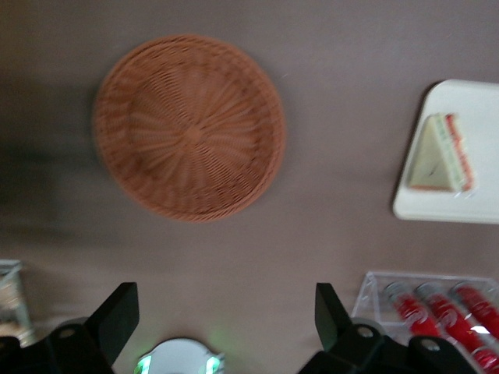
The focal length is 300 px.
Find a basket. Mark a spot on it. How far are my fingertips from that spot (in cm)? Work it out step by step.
Where the fingertips would meet: pixel (229, 287), depth: about 16.3 cm
Basket: pixel (189, 125), depth: about 50.8 cm
Forward = object depth - fingertip depth = 50.8 - 16.3 = 34.5 cm
Right of the fingertips: about -9.2 cm
Down from the fingertips: about -16.4 cm
Distance = sqrt(forward^2 + right^2 + down^2) = sqrt(34.5^2 + (-9.2)^2 + (-16.4)^2) = 39.3 cm
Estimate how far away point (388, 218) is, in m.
0.620
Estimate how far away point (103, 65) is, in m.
0.474
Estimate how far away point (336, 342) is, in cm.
10.2
